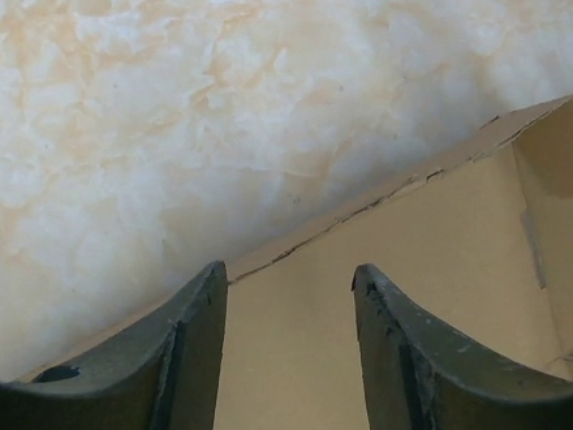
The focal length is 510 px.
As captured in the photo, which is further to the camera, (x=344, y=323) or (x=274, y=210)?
(x=274, y=210)

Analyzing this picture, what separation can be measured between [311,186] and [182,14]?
0.503 ft

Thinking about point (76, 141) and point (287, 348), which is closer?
point (287, 348)

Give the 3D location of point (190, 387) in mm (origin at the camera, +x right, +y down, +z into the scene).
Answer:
(-19, 33, 99)

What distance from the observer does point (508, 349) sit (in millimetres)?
345

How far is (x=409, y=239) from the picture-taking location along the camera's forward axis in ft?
1.087

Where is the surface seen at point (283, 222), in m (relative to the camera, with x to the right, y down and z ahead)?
(-0.002, 0.005, 0.344)

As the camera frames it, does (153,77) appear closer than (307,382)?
No

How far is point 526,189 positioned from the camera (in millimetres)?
336

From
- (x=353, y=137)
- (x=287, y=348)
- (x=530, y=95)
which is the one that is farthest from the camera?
(x=530, y=95)

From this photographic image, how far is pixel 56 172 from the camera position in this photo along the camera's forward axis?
0.331m

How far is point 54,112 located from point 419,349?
321 mm

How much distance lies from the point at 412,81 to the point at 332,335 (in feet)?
0.637

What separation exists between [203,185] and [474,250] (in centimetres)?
18.8

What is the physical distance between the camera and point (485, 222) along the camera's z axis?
13.48 inches

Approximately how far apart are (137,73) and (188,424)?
0.299 meters

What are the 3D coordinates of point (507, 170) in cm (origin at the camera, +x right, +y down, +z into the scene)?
(15.0, -3.1, 34.2)

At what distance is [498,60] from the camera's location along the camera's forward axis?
1.269 feet

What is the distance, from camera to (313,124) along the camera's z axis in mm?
359

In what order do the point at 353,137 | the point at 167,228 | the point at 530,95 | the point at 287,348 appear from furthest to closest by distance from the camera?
the point at 530,95 > the point at 353,137 > the point at 167,228 > the point at 287,348

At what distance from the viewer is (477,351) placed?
85 millimetres

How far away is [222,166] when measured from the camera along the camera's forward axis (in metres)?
0.345

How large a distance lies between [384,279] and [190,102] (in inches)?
10.26
